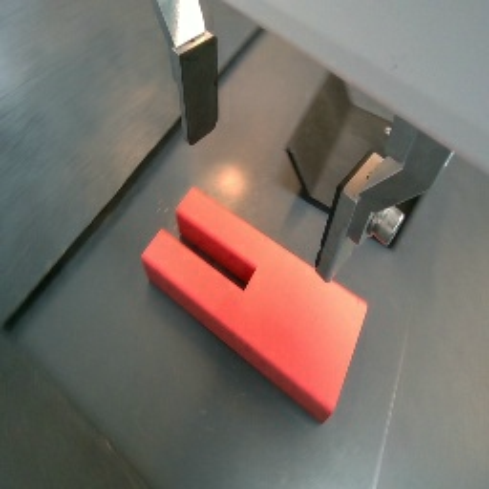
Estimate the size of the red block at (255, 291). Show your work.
True size ≈ 14.9 cm
Edge pixels: (180, 231), (348, 366)
Size in pixels = sqrt((348 - 180)^2 + (366 - 231)^2) = 216 px
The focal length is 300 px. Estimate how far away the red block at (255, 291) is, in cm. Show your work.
Distance from the camera = focal length * true size / size in pixels = 300 * 14.9 / 216 = 20.7 cm
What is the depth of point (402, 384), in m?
0.20
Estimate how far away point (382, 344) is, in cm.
21.5
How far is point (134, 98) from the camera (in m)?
0.28
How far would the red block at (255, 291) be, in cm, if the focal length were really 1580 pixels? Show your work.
Distance from the camera = focal length * true size / size in pixels = 1580 * 14.9 / 216 = 109.0 cm
